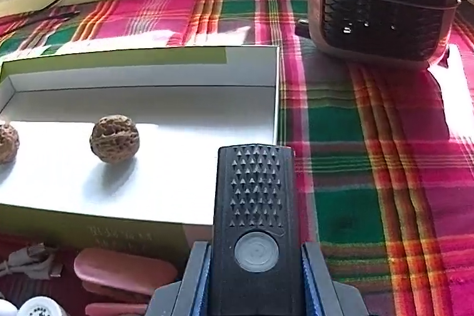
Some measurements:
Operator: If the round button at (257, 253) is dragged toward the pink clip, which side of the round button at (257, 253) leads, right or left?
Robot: Left.
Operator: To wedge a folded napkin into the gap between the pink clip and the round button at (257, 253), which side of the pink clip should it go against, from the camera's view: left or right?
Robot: Right.
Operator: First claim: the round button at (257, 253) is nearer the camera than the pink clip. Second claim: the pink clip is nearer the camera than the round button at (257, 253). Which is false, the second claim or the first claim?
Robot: The second claim.
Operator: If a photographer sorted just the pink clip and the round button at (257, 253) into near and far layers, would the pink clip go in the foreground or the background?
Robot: The background.
